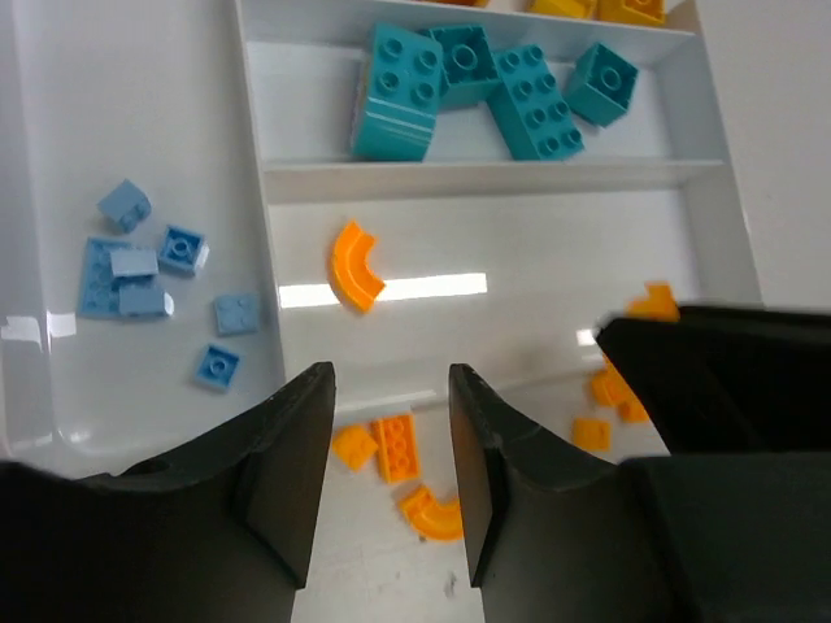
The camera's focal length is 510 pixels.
[request] From this camera angle, which side of the small square located at (217, 366) should you avoid searching to find the small orange brick located at (353, 444): left or right?
[reply] Left.
[request] From the camera's view, which side of the small square located at (217, 366), right or left, is nearer to the gripper?
[reply] Right.
